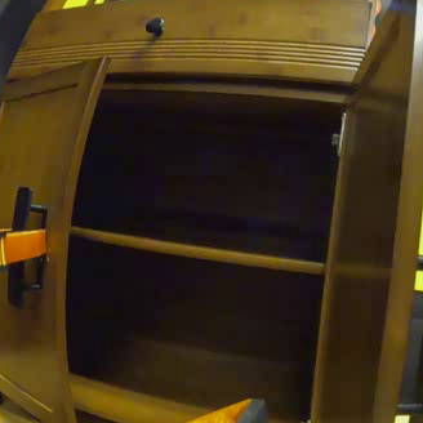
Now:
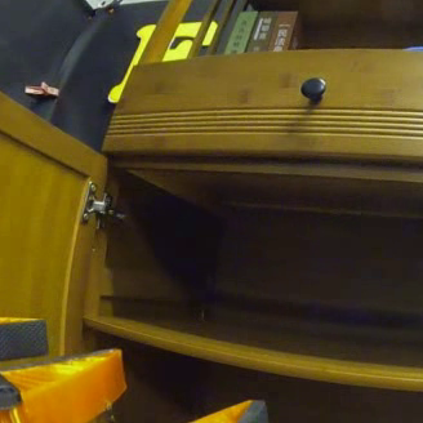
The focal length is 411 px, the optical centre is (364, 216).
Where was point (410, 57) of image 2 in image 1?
out of view
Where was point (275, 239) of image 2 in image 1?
[146, 155]
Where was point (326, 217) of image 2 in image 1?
[189, 136]
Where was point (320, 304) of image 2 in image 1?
[178, 211]
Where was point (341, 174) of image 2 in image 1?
[167, 90]
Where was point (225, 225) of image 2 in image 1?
[108, 144]
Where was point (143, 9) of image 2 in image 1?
out of view
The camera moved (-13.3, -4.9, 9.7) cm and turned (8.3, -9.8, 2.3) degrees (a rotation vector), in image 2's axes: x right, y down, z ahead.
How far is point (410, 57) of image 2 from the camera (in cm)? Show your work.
Match in image 1: out of view, so can't triangulate
Depth ≈ 37.6 cm
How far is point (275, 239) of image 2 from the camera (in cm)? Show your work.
Match in image 1: (146, 155)
Lens distortion: too large to triangulate
Depth ≈ 61.2 cm
